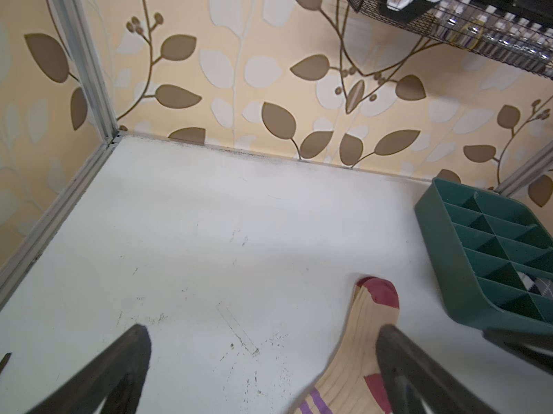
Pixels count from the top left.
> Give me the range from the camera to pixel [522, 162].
Looking through the camera, pixel [522, 162] is about 724 mm away.
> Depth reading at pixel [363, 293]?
In this image, the depth of pixel [363, 293] is roughly 414 mm.
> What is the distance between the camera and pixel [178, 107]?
From the lens, pixel [178, 107] is about 556 mm away.
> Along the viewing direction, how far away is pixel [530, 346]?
In this image, the depth of pixel [530, 346] is roughly 202 mm.
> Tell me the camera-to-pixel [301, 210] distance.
Pixel [301, 210] sits 524 mm from the camera.
